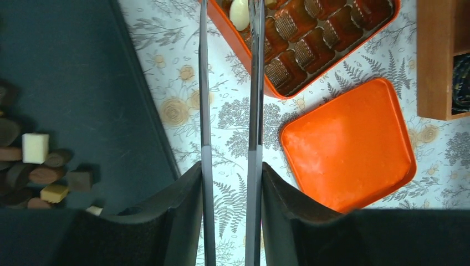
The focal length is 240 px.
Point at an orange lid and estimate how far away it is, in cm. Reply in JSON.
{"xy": [346, 145], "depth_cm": 36.5}
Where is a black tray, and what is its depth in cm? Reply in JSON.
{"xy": [69, 61], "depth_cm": 29.1}
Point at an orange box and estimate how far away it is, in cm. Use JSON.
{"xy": [232, 36], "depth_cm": 27.3}
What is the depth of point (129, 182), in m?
0.334
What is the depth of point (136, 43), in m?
0.297
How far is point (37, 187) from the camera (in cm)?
31.6
